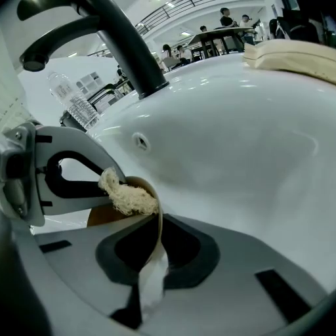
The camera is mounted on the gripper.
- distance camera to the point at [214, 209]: 9.7 cm
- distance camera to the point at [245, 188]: 7.8 cm
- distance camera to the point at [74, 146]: 6.8 cm
